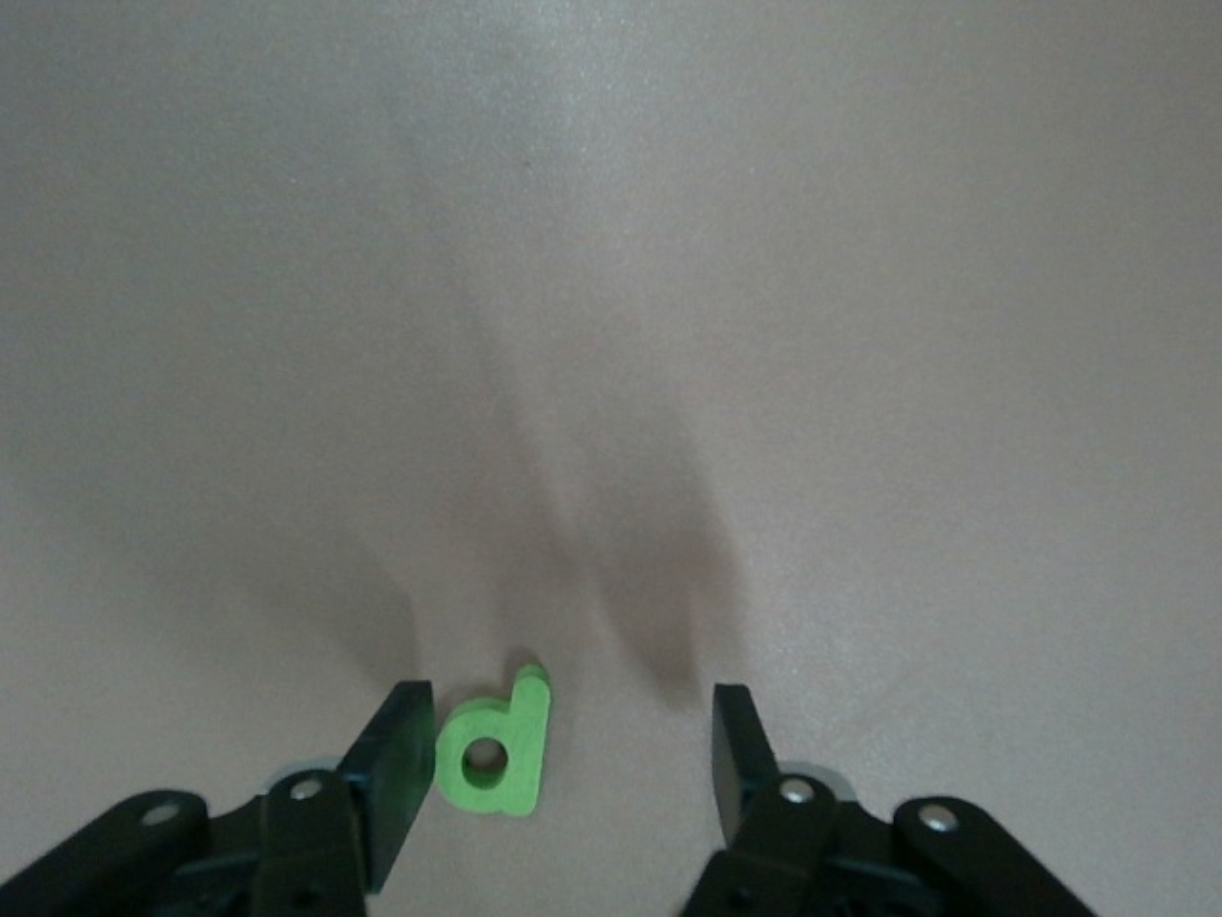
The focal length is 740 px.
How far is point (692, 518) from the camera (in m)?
0.17
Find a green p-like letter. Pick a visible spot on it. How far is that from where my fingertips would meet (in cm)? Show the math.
Where the fingertips would meet: at (570, 746), depth ≈ 16.4 cm
Green p-like letter: at (516, 721), depth ≈ 16.2 cm
Forward = object depth - fingertip depth = 16.2 - 16.4 = -0.2 cm
Right of the fingertips ≈ -1.2 cm
Down from the fingertips ≈ -0.6 cm
Distance = sqrt(forward^2 + right^2 + down^2) = sqrt((-0.2)^2 + (-1.2)^2 + (-0.6)^2) = 1.4 cm
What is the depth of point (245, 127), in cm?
16.0
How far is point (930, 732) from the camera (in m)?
0.17
